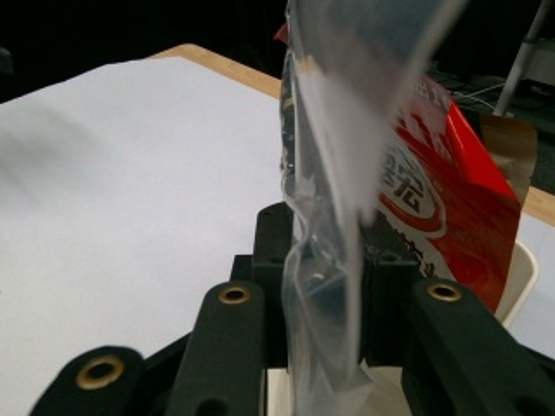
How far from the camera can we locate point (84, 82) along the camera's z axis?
0.616m

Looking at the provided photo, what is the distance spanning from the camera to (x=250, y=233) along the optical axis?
0.376 meters

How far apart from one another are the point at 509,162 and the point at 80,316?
33.1 cm

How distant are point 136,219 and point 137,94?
0.896 ft

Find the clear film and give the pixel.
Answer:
[326,215]

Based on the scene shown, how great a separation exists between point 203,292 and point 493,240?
24.7 centimetres

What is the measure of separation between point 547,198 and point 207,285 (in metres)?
0.389

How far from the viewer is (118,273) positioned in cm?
34.5

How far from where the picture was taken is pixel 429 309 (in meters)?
0.066

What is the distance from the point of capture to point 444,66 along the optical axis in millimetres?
2025

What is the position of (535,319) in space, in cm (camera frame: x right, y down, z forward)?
(21.0, 9.1, 30.1)

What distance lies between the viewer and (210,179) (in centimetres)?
43.4

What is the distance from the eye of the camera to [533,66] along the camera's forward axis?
1417 mm

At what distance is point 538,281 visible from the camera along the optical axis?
326 mm

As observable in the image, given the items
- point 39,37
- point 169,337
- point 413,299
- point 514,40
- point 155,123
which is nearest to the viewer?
point 413,299

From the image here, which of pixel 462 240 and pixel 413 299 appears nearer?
pixel 413 299

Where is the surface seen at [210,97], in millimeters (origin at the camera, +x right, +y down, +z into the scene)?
(-100, -165, 567)

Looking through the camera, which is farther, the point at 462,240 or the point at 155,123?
the point at 155,123
